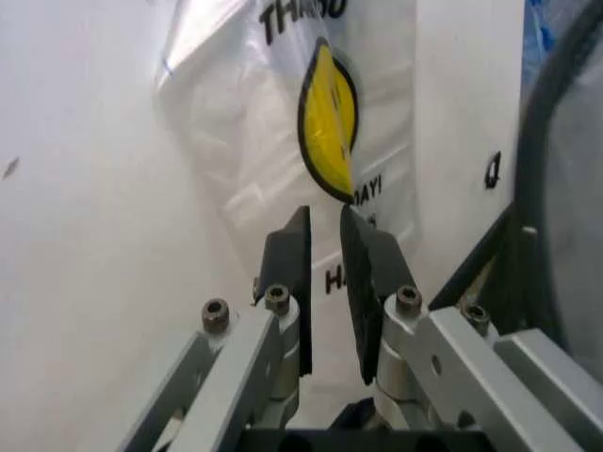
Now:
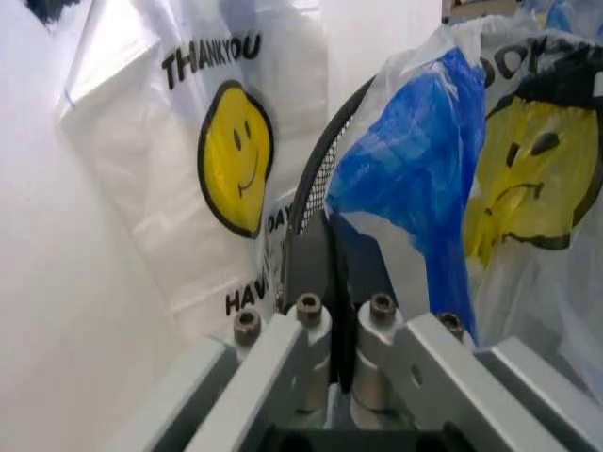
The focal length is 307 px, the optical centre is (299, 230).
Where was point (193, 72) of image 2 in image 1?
[294, 21]
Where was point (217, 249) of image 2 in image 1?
[317, 219]
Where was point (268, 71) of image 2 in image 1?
[354, 30]
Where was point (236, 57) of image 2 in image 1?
[323, 15]
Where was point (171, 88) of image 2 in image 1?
[269, 44]
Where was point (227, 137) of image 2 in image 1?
[326, 95]
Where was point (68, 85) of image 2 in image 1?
[166, 52]
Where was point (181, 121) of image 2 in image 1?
[279, 78]
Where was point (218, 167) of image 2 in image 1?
[319, 126]
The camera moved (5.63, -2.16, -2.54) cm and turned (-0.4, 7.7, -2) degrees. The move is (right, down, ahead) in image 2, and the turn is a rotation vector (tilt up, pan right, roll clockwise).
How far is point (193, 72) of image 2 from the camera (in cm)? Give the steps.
Match in image 1: (294, 21)
Lens distortion: small, but non-square pixels can throw off triangulation
Depth ≈ 24.8 cm
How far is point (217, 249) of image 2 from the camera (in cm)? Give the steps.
Match in image 1: (317, 219)
Lens distortion: small
Corrected for the turn = (317, 219) rotated by (0.4, -7.7, 2) degrees = (276, 217)
Parallax in x = 276 - 217 = 59 px
Pixels from centre = 276 - 299 = -23 px
Depth = (focal length * move right - pixels from centre * move ahead) / parallax = (307 * 5.63 - (-23) * (-2.54)) / 59 = (1728.41 - 58.42) / 59 = 1669.99 / 59 = 28.3 cm
